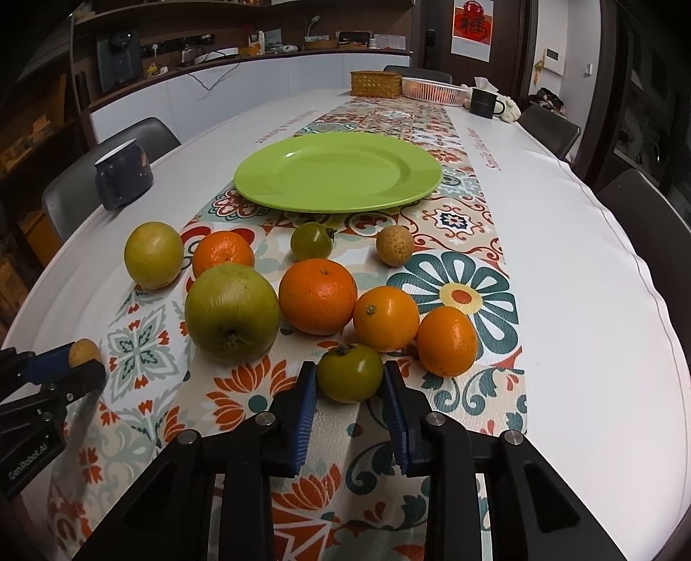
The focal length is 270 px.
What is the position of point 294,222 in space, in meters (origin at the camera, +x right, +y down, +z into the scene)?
(-0.046, -0.062, 0.212)

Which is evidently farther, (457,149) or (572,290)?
(457,149)

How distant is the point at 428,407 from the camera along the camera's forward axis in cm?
8.3

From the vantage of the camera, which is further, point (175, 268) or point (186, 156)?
point (186, 156)

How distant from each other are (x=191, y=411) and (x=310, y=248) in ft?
0.392

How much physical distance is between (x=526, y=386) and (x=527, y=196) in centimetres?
26.2

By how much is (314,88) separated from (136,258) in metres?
2.041

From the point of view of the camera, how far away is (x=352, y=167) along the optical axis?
27.2cm

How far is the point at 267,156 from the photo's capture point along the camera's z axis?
0.276 metres

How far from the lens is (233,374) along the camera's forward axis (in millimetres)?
128

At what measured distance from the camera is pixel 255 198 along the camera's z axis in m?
0.201

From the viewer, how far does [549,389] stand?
0.387ft

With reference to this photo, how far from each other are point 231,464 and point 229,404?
0.234 ft

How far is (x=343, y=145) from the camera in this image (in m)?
0.309

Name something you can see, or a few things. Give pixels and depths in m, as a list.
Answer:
- yellow-green fruit (153, 255): 0.141 m
- big green apple (232, 312): 0.105 m
- white basket (434, 91): 0.665 m
- dark mug (484, 102): 0.601 m
- small green tomato-like fruit (350, 376): 0.103 m
- wicker box (376, 83): 0.669 m

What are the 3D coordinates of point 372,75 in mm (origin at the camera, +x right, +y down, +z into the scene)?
(74, -728, 649)

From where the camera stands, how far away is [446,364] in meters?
0.115

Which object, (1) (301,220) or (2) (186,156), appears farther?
(2) (186,156)
